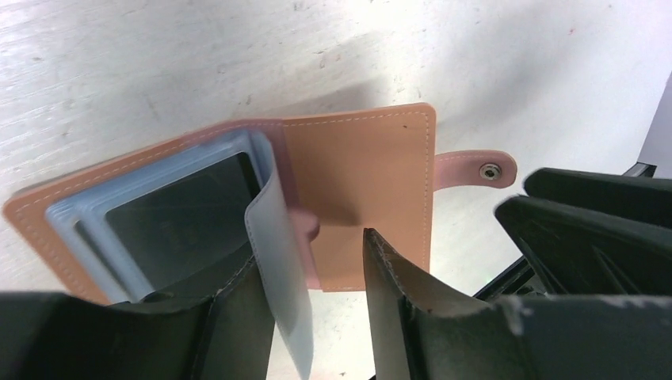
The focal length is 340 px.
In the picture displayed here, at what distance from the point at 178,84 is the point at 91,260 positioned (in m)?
0.076

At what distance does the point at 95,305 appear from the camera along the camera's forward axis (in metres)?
0.037

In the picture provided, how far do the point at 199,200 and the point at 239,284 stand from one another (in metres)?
0.069

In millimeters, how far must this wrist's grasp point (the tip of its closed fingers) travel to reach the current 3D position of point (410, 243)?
44

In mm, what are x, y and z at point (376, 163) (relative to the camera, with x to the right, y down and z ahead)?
(17, -13, 142)

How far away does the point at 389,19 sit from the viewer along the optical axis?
159 millimetres

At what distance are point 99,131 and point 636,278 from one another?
19.1 cm

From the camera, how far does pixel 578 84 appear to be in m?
0.279

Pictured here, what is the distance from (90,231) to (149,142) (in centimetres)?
4.0

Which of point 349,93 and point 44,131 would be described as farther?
point 349,93

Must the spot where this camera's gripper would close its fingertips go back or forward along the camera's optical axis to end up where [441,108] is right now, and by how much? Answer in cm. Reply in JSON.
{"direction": "forward", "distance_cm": 5.4}

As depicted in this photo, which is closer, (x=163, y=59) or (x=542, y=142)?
(x=163, y=59)

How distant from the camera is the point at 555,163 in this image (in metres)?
0.320

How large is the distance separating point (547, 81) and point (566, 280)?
0.181 metres

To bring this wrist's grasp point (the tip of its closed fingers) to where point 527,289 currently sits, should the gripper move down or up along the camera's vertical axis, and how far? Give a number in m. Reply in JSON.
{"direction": "down", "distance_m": 0.093}

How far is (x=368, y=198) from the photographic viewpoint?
0.498ft

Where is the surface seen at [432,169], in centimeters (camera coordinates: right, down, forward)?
(4.0, -1.0, 14.1)

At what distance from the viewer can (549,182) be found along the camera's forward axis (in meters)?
0.159

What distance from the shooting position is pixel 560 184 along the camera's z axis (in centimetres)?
15.6

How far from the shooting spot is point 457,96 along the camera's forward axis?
0.207 metres

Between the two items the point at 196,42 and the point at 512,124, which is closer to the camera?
the point at 196,42

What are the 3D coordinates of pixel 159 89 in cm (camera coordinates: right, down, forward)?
(-6.2, -3.7, 12.2)

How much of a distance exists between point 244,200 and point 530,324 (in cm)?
13.6

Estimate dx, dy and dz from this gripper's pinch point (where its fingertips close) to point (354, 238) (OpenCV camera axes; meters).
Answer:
(0.015, 0.005, 0.017)

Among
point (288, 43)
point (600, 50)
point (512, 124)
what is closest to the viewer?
point (288, 43)

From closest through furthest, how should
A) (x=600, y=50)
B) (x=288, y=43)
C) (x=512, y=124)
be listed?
(x=288, y=43)
(x=512, y=124)
(x=600, y=50)

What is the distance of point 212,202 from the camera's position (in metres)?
0.145
